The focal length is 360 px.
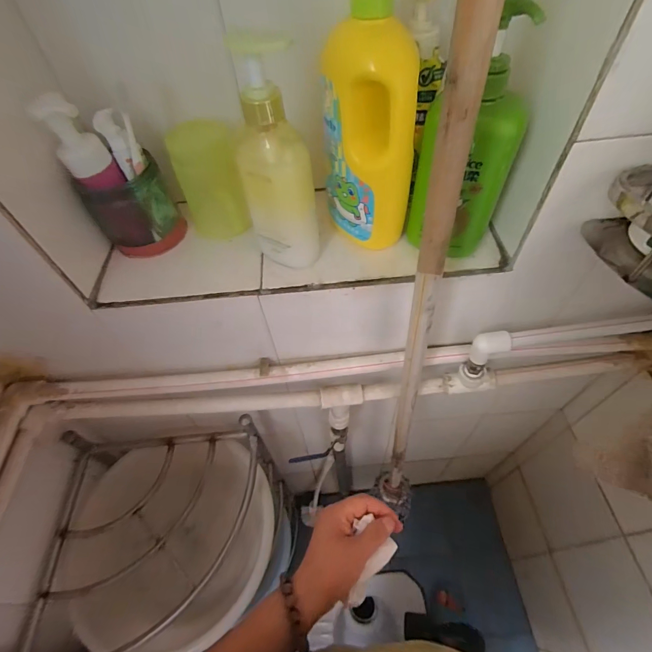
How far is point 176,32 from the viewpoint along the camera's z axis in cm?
41.8

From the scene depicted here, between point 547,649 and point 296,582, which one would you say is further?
point 547,649

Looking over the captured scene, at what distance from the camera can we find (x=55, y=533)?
0.556 metres

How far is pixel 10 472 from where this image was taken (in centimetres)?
47.9

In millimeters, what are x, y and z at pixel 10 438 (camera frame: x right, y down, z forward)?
(-429, 154, 490)

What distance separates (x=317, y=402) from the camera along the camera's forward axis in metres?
0.547

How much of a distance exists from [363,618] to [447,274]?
1203 mm

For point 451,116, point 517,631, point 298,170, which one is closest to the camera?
point 451,116

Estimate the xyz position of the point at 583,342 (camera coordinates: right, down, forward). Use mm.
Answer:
(375, 25, 524)

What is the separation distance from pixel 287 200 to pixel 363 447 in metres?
0.694

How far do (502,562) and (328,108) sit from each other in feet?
4.212

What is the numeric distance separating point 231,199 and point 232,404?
28.7cm

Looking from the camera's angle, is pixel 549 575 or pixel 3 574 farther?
pixel 549 575

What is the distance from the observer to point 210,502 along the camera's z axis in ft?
2.470

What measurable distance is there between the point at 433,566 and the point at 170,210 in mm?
1233

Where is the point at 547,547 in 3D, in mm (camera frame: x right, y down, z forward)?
(554, 554, 898)

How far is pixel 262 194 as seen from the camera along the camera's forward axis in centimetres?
36.8

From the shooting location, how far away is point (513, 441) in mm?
1002

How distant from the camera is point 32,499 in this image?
51.4 cm

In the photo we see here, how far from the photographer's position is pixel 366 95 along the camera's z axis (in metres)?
0.316

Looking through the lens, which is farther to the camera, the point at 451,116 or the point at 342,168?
the point at 342,168

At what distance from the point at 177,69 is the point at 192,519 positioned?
765 millimetres

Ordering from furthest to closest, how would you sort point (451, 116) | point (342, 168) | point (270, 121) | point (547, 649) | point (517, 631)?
point (517, 631)
point (547, 649)
point (342, 168)
point (270, 121)
point (451, 116)
